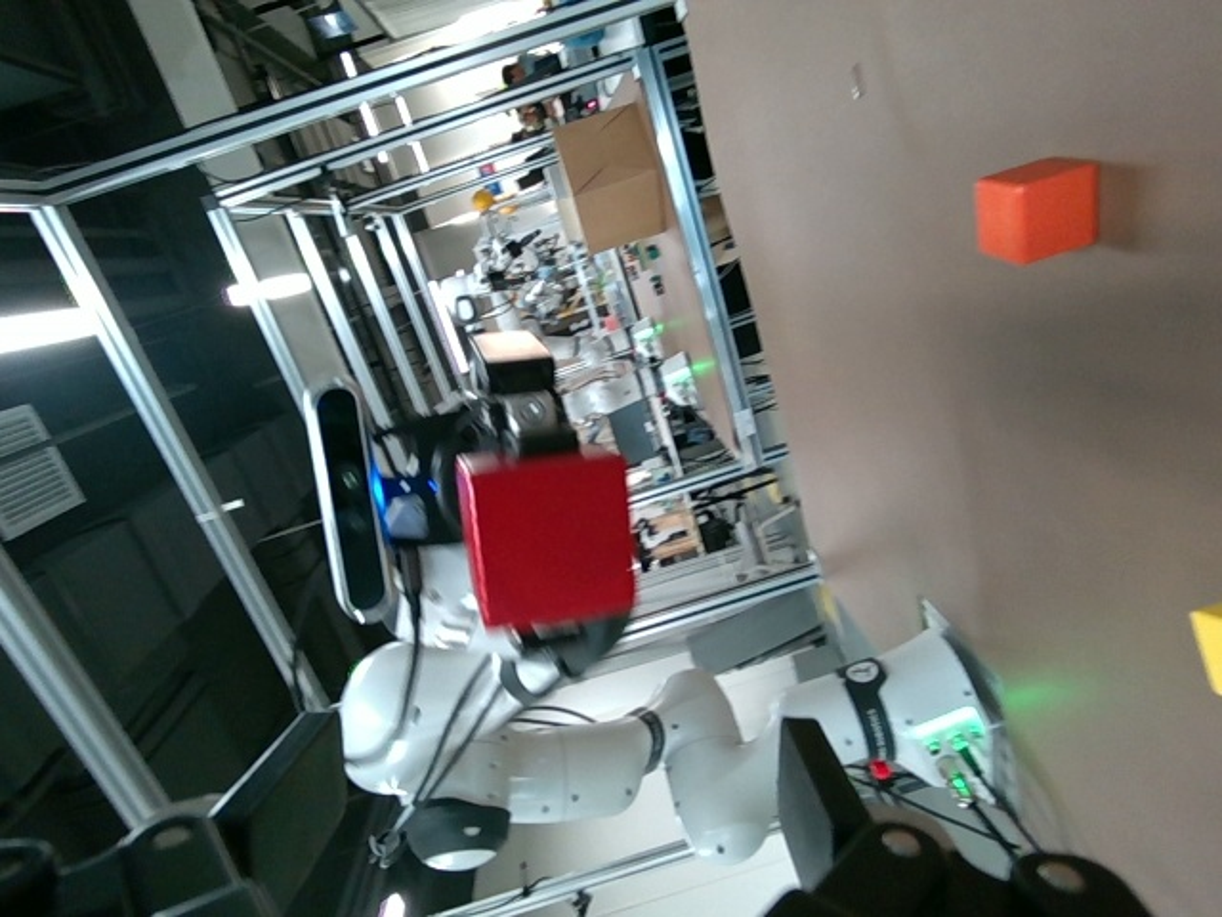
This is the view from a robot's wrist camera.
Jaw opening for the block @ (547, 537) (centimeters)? Approximately 5.3 cm.
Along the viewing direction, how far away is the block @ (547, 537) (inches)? It's roughly 9.2 in from the lens.
